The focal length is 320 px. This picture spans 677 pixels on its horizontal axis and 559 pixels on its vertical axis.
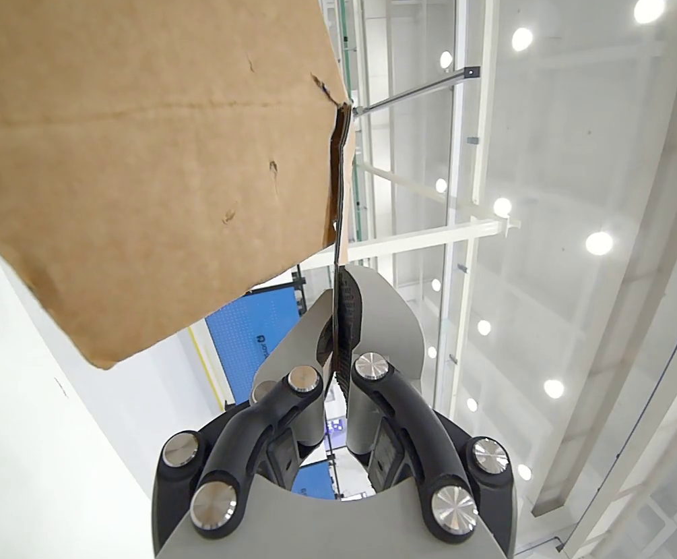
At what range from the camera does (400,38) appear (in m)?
3.762

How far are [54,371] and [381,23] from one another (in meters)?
4.604

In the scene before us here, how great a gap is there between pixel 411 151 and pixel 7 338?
4721 millimetres

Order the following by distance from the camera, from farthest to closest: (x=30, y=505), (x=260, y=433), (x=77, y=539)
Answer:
(x=77, y=539)
(x=30, y=505)
(x=260, y=433)

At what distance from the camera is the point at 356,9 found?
3579 millimetres

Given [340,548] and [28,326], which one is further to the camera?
[28,326]

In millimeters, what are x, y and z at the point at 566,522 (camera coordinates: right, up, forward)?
(2939, -3162, 3817)

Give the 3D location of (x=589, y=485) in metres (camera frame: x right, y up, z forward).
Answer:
(2.890, -2.395, 3.423)

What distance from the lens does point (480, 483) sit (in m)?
0.063

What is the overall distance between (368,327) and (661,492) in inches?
184.47

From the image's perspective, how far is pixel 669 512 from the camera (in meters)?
2.714

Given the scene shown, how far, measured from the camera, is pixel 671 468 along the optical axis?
2.683 metres

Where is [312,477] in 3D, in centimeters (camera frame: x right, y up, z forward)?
(-41.5, -276.0, 441.6)

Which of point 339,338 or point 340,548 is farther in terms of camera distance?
point 339,338

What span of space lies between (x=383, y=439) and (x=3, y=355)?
17.98 inches

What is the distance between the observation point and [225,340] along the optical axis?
2.434 meters

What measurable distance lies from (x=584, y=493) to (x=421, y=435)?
512.7 cm

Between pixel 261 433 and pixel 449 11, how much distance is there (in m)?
4.672

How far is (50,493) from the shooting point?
351 millimetres

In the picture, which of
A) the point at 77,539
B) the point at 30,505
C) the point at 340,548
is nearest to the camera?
the point at 340,548

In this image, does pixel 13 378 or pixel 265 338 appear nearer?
pixel 13 378

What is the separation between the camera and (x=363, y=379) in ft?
0.268

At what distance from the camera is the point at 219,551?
0.052 meters
